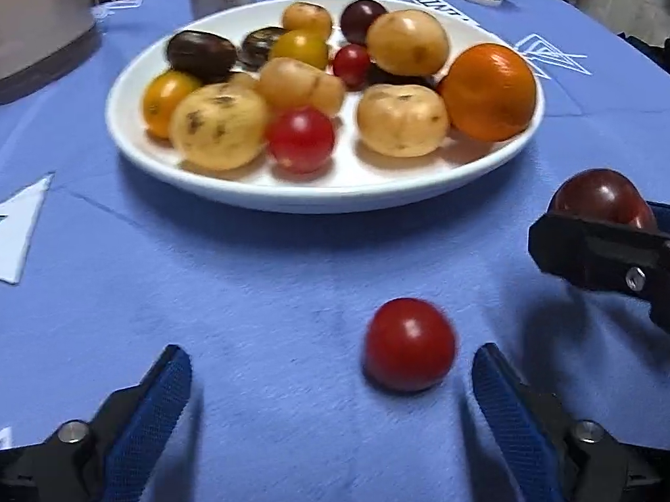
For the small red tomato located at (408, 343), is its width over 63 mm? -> No.
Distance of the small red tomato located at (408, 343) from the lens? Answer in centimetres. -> I'd estimate 11.5 cm.
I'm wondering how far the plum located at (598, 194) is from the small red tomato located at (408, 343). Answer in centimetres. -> 7.3 cm or so.
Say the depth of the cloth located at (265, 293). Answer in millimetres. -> 158 mm, roughly.
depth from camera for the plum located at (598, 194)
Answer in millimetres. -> About 101 mm from the camera.
